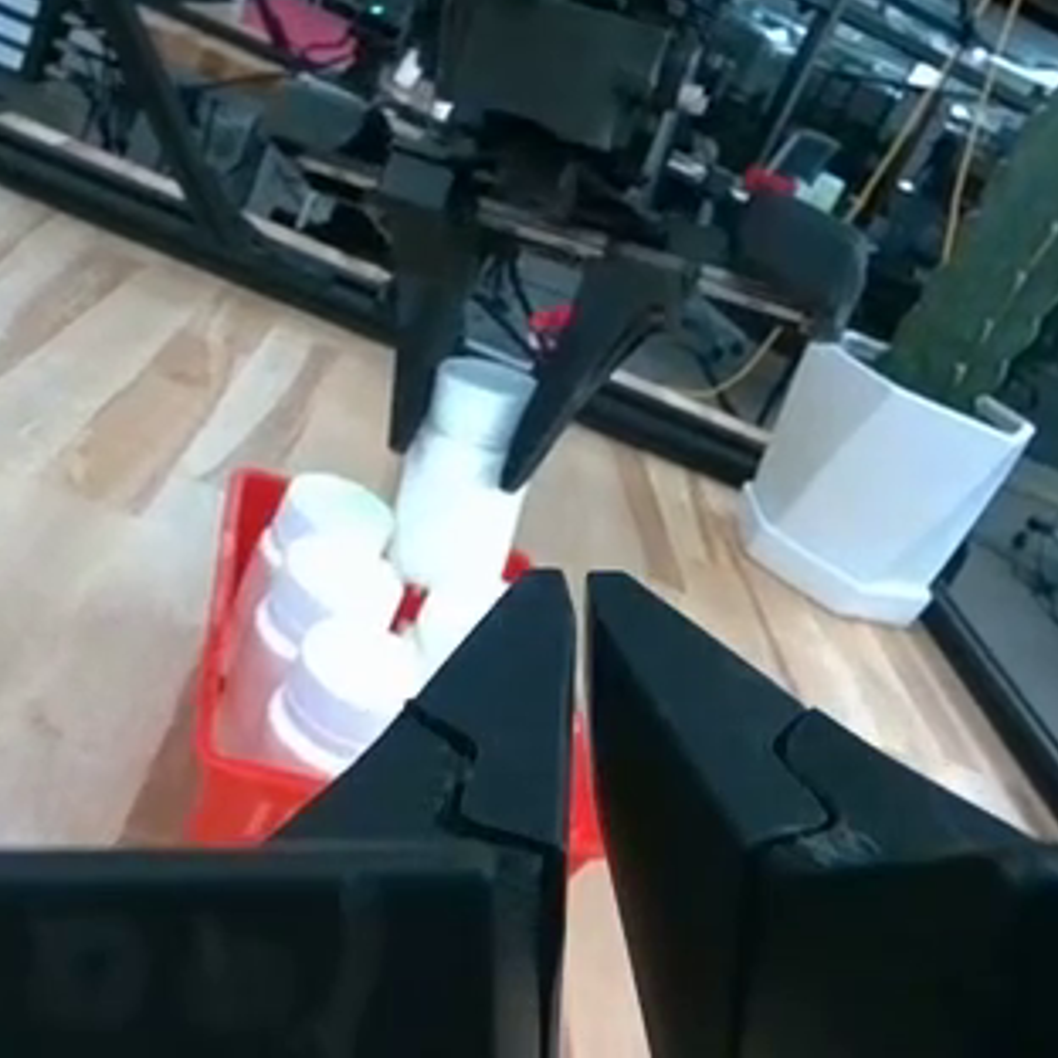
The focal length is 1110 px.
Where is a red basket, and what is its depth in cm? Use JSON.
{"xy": [256, 791], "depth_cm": 24.1}
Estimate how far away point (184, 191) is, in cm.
73.2
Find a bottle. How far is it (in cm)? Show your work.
Pixel: (459, 513)
Edges: (450, 580), (475, 362)
Apparent size = √((475 − 450)² + (580 − 362)²) = 219 px
Actual size ≈ 6.4 cm
Distance = focal length × actual size / apparent size = 1110 × 6.4 / 219 = 32.4 cm
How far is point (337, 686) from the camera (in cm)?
25.6
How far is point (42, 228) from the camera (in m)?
0.679
